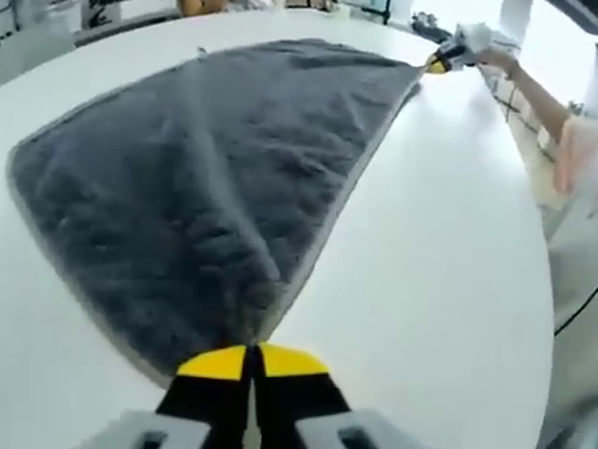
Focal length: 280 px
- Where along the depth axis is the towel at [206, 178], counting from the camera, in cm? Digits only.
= 18.0
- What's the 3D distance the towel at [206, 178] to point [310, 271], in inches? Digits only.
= 3.6
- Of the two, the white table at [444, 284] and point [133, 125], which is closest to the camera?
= white table at [444, 284]
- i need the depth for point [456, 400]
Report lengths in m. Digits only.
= 0.118
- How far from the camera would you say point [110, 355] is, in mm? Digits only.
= 106
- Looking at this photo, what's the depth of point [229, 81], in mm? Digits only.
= 299
